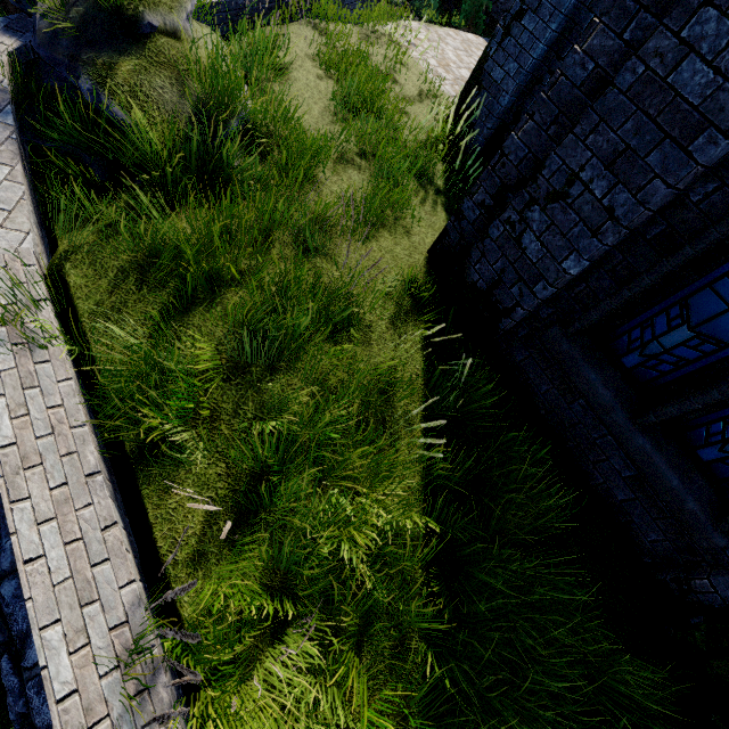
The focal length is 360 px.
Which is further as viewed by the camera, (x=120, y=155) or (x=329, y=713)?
(x=120, y=155)

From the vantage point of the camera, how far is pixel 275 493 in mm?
2676

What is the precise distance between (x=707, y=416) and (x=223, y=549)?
4121mm

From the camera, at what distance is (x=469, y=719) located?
2.37 m

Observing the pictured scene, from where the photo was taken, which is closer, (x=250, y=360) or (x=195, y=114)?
(x=250, y=360)

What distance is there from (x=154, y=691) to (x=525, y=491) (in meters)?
3.13

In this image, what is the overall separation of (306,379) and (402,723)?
256 cm

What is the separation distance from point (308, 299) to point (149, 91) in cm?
282

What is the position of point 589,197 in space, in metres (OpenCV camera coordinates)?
(1.93, -1.43, 3.12)

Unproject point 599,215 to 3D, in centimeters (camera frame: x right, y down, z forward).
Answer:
(200, -126, 310)

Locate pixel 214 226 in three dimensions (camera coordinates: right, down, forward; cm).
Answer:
(-130, -120, 315)

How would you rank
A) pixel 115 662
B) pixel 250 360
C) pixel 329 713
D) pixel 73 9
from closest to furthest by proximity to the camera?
pixel 115 662 → pixel 329 713 → pixel 250 360 → pixel 73 9

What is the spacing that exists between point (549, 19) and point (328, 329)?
242 inches

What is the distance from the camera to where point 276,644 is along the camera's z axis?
239 centimetres

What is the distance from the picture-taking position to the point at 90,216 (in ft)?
12.1

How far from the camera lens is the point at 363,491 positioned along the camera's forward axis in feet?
9.10

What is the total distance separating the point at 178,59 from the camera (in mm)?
4117

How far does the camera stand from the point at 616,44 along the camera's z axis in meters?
2.86

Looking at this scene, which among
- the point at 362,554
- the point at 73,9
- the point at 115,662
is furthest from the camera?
the point at 73,9

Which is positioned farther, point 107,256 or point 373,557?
point 107,256

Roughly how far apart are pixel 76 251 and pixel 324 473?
2.91 m

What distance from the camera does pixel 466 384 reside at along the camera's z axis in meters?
4.09

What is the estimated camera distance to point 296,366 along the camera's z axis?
340 cm
